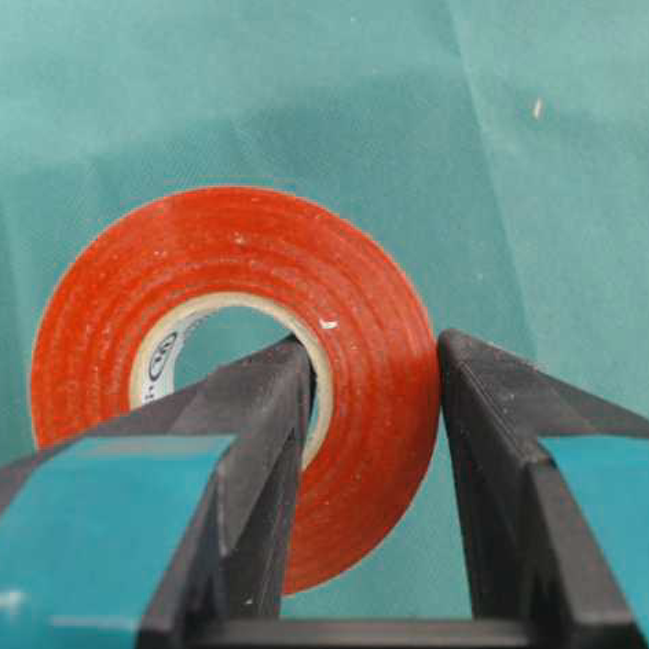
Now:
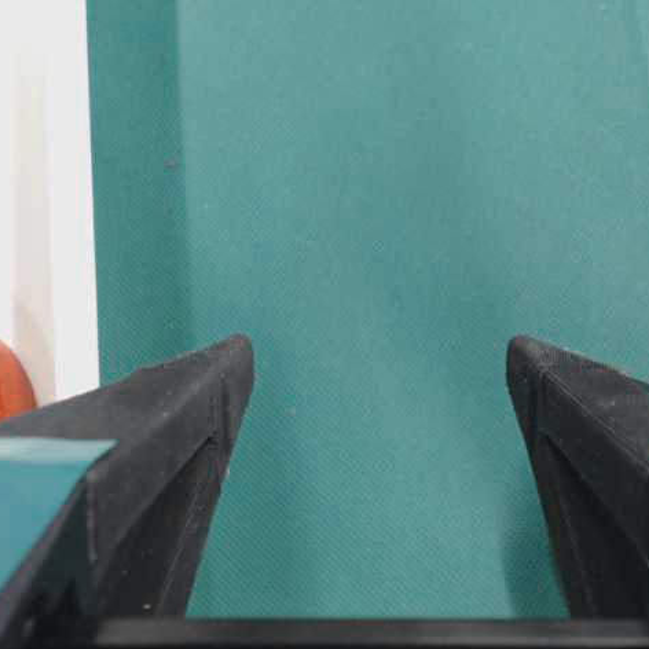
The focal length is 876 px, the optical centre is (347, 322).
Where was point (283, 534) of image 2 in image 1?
out of view
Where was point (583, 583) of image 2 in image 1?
on the gripper
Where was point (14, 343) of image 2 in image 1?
out of view
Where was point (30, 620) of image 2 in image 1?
on the gripper
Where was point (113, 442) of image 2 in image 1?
on the gripper
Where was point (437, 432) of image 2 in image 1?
out of view
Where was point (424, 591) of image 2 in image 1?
out of view
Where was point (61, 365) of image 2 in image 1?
out of view
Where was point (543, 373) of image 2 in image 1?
on the gripper
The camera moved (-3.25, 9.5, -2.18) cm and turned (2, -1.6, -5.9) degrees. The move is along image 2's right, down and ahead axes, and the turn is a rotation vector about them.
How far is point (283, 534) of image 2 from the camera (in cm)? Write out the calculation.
Match in image 1: out of view, so can't triangulate
Depth by eye ≈ 23.9 cm
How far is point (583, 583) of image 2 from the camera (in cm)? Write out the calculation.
Match in image 1: it moves with the camera, so can't triangulate
Depth by eye ≈ 12.4 cm
